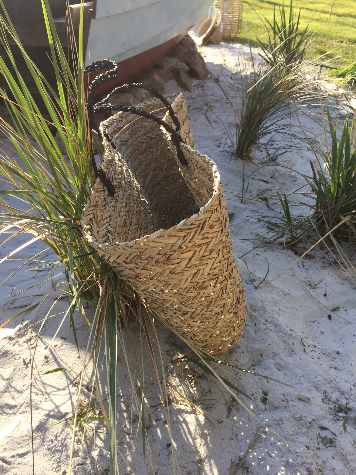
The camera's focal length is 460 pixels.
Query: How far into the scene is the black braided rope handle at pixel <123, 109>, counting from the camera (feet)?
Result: 2.5 ft
